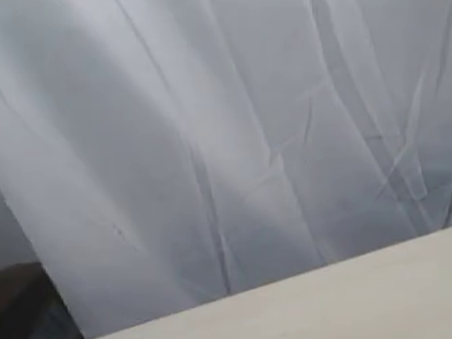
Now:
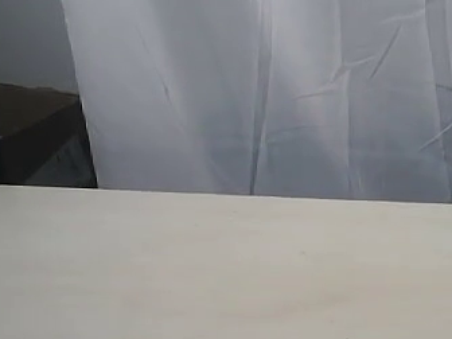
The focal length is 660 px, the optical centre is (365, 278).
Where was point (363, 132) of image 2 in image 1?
[314, 203]
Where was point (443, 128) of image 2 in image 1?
[386, 173]
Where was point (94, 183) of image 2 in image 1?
[81, 337]
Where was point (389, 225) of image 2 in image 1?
[360, 281]
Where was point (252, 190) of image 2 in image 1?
[229, 292]
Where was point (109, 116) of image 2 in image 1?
[75, 271]
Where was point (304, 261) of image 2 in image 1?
out of view
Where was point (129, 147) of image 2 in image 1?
[103, 293]
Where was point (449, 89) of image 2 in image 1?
[378, 137]
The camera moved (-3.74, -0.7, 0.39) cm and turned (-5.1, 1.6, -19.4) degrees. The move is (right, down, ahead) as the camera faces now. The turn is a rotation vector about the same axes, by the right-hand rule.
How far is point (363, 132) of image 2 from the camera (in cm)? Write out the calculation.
In image 1: (314, 203)
Lens distortion: small
Corrected for the turn = (314, 203) rotated by (5.1, -1.6, 19.4) degrees = (333, 128)
Shift in x = 333 − 363 = -30 px
Pixels from centre = 333 − 365 = -32 px
Depth = (focal length × move right − pixels from centre × move ahead) ÷ shift = (660 × (-3.74) − (-32) × 0.39) ÷ (-30) = (-2468.4 − (-12.48)) ÷ (-30) = -2455.92 ÷ (-30) = 81.9 cm
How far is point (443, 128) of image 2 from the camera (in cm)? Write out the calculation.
In image 1: (386, 173)
Lens distortion: small
Corrected for the turn = (386, 173) rotated by (5.1, -1.6, 19.4) degrees = (412, 123)
Shift in x = 412 − 443 = -31 px
Pixels from centre = 412 − 365 = 47 px
Depth = (focal length × move right − pixels from centre × move ahead) ÷ shift = (660 × (-3.74) − 47 × 0.39) ÷ (-31) = (-2468.4 − 18.33) ÷ (-31) = -2486.73 ÷ (-31) = 80.2 cm
